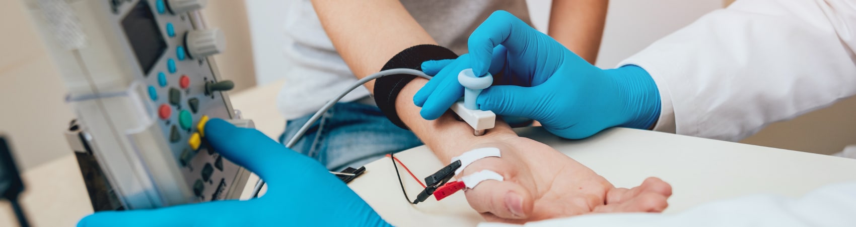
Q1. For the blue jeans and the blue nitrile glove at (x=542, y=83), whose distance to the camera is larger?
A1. I think the blue jeans.

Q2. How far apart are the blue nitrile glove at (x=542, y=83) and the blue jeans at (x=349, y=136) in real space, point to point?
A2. 224 mm

